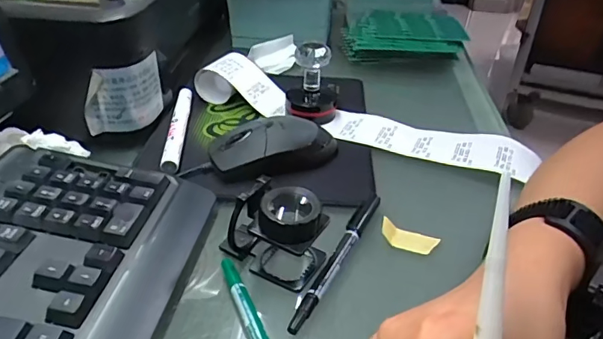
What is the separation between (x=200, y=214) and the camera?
1.190 feet

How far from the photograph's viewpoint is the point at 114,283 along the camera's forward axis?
0.928ft

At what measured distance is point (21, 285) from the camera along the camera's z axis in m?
0.269

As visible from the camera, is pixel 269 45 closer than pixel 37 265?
No

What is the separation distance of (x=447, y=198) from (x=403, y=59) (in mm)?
288

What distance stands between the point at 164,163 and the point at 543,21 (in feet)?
6.867

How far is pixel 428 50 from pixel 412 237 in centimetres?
34.4

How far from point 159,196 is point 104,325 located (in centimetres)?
10.7

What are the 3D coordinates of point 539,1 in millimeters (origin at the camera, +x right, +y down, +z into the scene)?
(932, -659, 1878)

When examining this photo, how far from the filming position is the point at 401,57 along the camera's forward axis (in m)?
0.630

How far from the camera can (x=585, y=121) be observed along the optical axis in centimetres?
189.4

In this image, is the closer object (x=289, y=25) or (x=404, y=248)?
(x=404, y=248)

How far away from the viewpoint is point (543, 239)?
0.246 meters

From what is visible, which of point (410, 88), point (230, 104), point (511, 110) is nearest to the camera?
point (230, 104)

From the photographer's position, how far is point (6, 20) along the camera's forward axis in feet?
1.188

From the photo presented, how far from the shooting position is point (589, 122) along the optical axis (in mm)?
1902

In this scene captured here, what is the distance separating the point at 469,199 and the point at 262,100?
0.236 m

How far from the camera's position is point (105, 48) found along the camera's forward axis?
39.4 cm

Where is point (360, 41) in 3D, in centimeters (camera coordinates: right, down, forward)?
(7.7, -17.0, 63.3)

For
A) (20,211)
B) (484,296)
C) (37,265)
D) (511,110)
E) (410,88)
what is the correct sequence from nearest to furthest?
(484,296), (37,265), (20,211), (410,88), (511,110)

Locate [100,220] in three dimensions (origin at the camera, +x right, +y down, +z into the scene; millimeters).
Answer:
(-130, 33, 310)

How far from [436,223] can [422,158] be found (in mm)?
91
